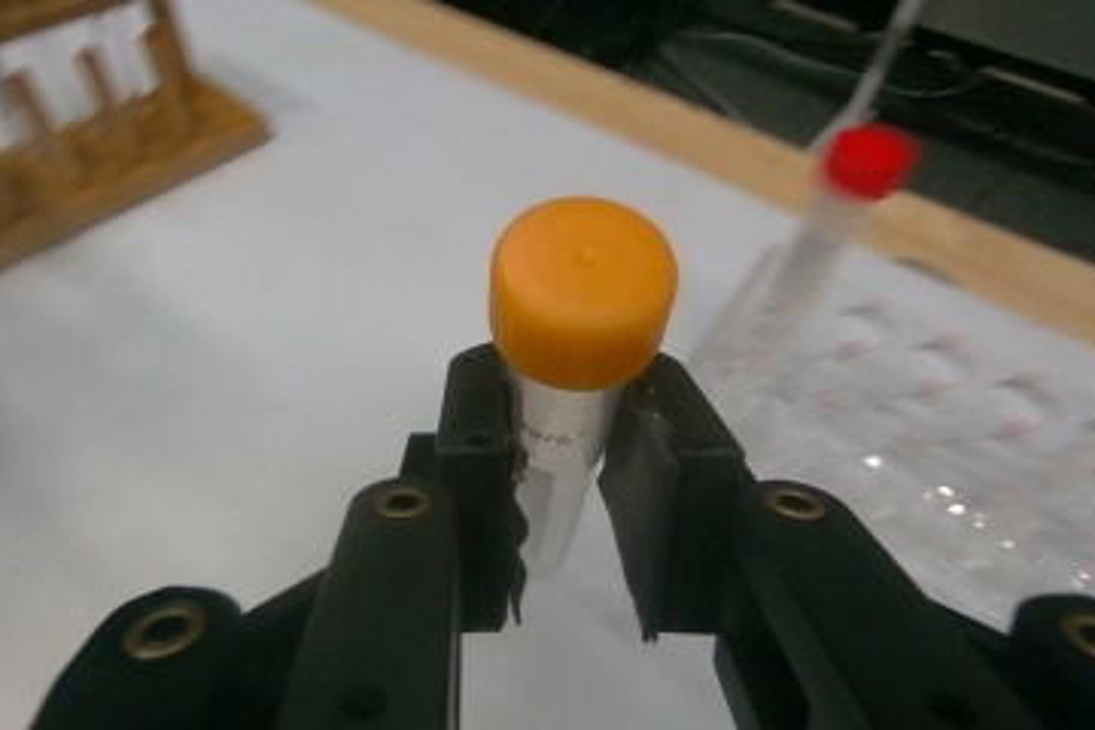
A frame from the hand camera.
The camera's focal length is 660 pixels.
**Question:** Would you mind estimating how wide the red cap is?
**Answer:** 0.8 inches

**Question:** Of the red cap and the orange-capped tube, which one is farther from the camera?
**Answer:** The red cap

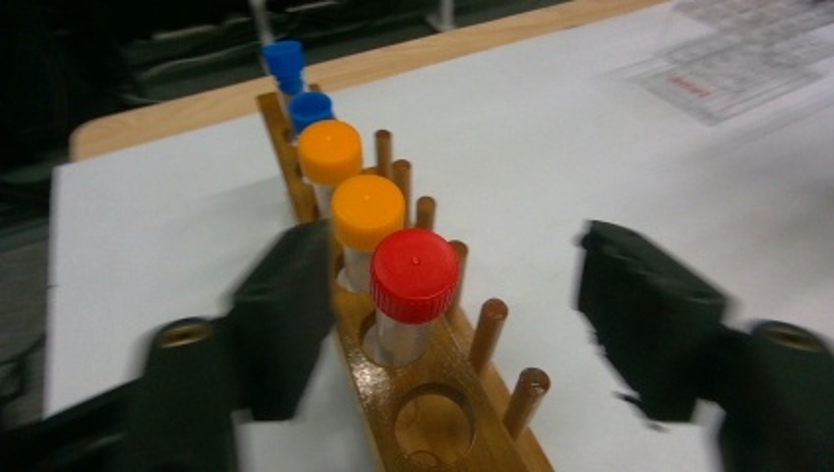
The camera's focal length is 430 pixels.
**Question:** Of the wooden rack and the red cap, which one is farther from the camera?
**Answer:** The wooden rack

